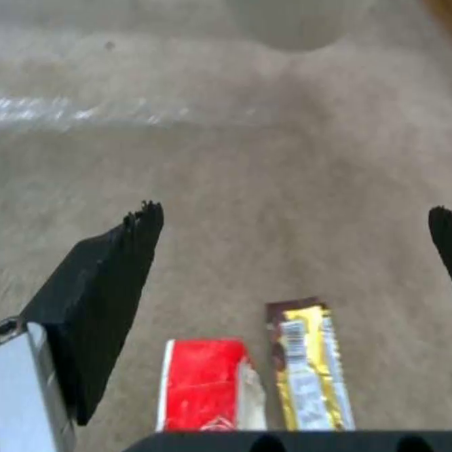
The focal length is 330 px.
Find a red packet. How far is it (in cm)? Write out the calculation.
Pixel: (210, 387)
Opposite edges: (161, 385), (260, 385)
Apparent size = 260 - 161 = 99 px
Real size ≈ 9.0 cm
Depth = focal length × real size / apparent size = 330 × 9.0 / 99 = 30.0 cm
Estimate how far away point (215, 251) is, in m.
0.39
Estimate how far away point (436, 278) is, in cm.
44.7
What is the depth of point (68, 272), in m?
0.08
